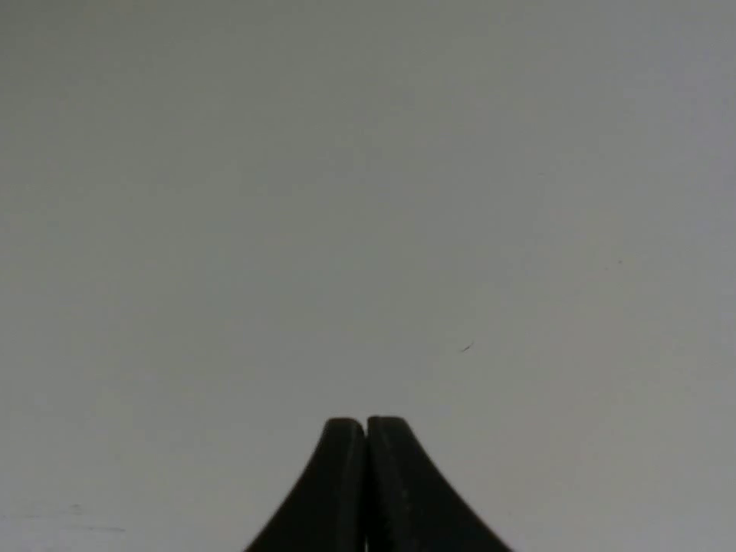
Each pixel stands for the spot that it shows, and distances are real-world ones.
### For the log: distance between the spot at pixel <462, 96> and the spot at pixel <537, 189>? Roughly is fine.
5 cm or so.

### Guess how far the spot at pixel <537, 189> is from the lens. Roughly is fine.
Its depth is about 31 cm.

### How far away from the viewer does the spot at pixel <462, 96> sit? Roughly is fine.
Estimated at 32 cm.

